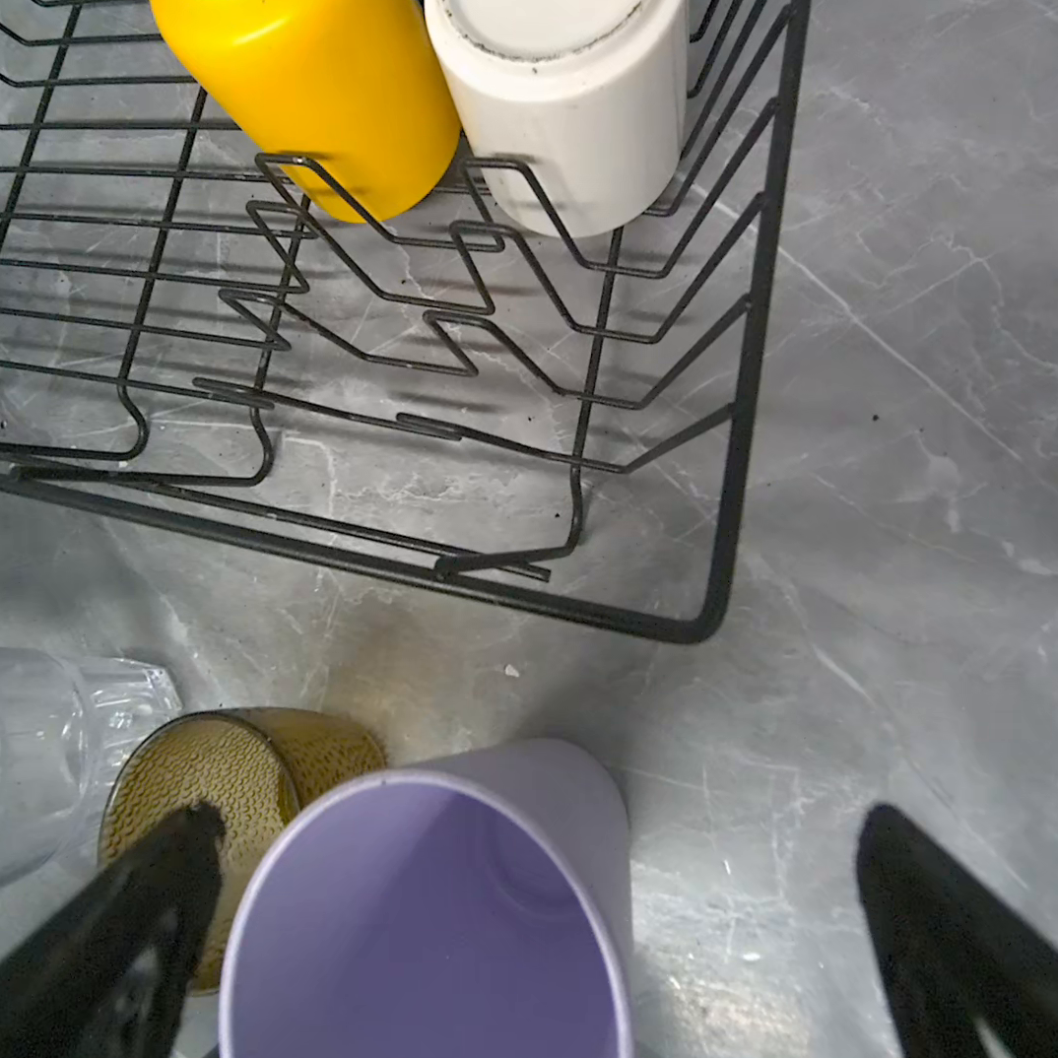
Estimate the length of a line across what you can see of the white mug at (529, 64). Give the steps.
Physical size: about 7.6 cm
Edges: (440, 64), (686, 64)
Apparent size = 686 - 440 = 246 px
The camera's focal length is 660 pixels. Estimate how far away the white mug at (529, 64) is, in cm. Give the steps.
Depth = focal length * physical size / apparent size = 660 * 7.6 / 246 = 20.4 cm
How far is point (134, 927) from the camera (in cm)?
7.5
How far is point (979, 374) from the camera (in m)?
0.247
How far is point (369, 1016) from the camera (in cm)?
16.3
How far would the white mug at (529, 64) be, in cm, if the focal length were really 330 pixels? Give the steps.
Depth = focal length * physical size / apparent size = 330 * 7.6 / 246 = 10.2 cm
